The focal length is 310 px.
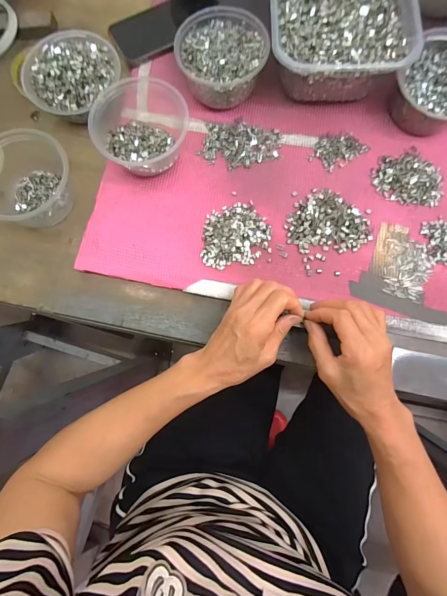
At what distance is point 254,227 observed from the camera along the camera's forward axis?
0.40m

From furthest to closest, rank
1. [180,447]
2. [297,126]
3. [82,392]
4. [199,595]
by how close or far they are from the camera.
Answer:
[82,392], [180,447], [297,126], [199,595]

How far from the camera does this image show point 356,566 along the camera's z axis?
0.45m

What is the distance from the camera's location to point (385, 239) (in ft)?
1.31

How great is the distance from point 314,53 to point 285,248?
0.23 metres

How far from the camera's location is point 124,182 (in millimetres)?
411

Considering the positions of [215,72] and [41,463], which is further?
[215,72]

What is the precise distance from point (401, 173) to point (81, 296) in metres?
0.44

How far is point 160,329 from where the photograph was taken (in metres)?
0.39

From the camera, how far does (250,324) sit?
311mm

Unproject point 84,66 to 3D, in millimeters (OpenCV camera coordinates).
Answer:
(-171, -286, 390)

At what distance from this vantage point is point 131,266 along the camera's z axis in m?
0.39

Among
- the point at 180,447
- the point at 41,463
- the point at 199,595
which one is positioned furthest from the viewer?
the point at 180,447

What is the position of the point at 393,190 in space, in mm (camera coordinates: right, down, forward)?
(218, -137, 408)

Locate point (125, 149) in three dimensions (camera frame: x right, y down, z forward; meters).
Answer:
(-0.123, -0.186, 0.396)

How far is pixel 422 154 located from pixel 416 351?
0.26m

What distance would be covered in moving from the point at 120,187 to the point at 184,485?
16.13 inches

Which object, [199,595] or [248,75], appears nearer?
[199,595]

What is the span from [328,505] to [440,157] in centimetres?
52.2

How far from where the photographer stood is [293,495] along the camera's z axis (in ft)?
1.60

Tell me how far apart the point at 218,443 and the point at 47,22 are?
70.0 cm

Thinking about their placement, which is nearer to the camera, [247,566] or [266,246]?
[247,566]

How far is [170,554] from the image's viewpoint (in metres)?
0.24
